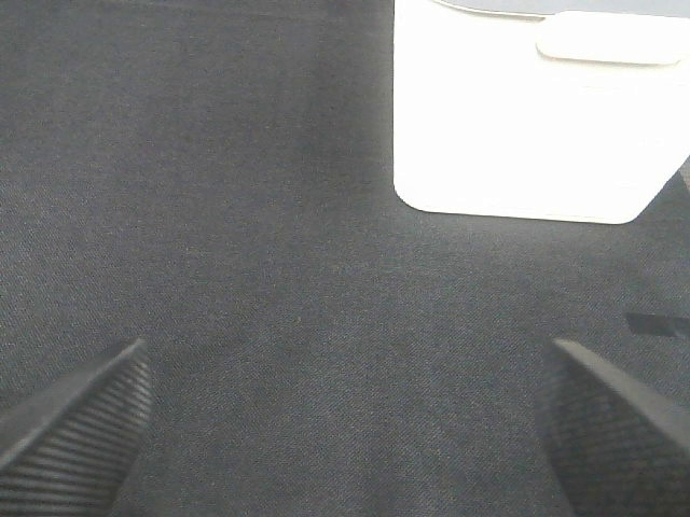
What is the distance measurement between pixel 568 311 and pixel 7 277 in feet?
1.384

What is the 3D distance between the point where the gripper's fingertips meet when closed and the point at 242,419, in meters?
0.252

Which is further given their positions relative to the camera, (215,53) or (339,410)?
(215,53)

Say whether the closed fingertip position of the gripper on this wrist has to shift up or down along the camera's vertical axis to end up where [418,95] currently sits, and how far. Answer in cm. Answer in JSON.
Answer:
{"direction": "up", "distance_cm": 13.1}

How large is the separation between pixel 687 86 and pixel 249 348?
1.089ft

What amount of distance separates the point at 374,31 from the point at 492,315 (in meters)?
0.385

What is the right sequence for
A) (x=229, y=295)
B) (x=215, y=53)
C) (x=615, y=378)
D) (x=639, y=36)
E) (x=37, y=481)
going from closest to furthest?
(x=37, y=481) < (x=615, y=378) < (x=639, y=36) < (x=229, y=295) < (x=215, y=53)

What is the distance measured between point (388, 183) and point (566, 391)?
38.4 centimetres

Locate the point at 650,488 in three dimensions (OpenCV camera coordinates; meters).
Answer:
(0.046, 0.038, 0.083)

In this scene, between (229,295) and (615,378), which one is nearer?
(615,378)

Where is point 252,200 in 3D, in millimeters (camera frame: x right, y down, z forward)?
(-80, -34, 465)

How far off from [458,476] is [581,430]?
0.256 metres

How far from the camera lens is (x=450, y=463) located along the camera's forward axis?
337 mm

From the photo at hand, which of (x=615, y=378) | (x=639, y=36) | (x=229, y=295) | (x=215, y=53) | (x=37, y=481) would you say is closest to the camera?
(x=37, y=481)

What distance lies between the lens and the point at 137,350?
0.113 m

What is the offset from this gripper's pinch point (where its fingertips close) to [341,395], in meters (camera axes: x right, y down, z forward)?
(-0.003, 0.073, 0.240)

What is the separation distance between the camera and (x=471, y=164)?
0.410m

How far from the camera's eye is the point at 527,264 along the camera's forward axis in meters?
0.433

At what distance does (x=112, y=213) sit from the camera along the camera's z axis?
1.475 ft

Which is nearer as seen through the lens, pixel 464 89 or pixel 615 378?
pixel 615 378

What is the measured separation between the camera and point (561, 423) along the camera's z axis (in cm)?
11.1

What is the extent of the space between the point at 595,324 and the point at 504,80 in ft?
0.633

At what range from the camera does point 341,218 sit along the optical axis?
45.7cm

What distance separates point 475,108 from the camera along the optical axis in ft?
1.200

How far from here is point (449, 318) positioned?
0.400 metres

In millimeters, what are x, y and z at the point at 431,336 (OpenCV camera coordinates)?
(62, 70, 390)

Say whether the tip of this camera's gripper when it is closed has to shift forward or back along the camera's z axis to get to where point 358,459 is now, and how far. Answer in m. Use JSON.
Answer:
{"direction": "forward", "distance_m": 0.216}
